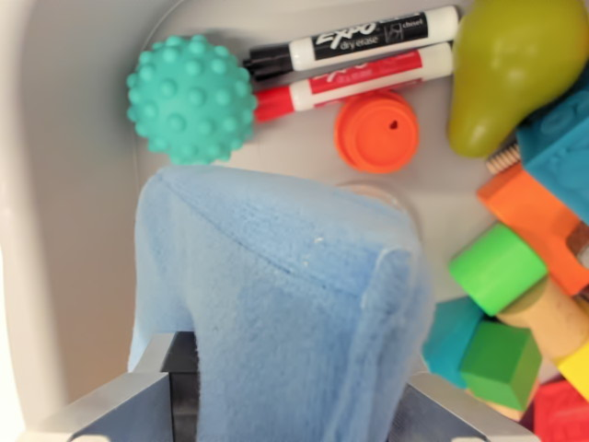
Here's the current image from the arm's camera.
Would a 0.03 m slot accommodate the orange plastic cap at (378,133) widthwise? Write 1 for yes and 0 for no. 0
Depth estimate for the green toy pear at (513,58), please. 0.226 m.
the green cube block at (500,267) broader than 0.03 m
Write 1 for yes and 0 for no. 1
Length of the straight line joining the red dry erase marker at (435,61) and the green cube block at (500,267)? 0.130 m.
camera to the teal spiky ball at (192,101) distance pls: 0.228 m.
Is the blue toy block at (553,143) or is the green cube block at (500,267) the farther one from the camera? The green cube block.
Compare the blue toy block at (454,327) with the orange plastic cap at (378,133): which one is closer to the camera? The orange plastic cap.
